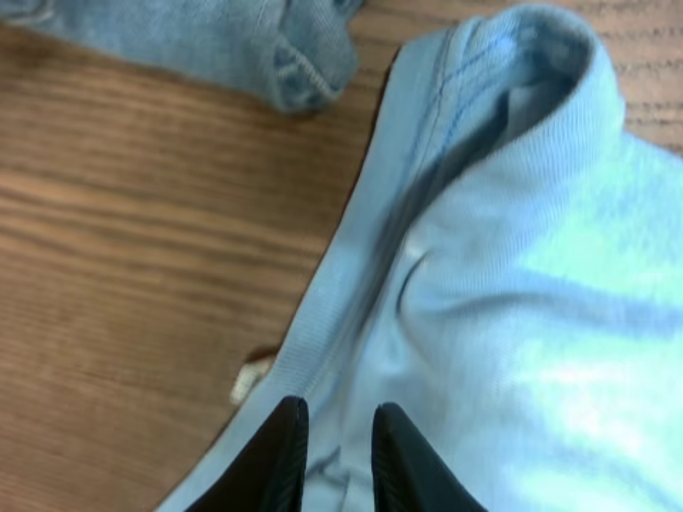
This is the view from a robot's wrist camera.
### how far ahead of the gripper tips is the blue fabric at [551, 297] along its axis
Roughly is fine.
It's 0.04 metres.

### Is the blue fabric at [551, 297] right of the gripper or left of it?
Pretty sure it's right.

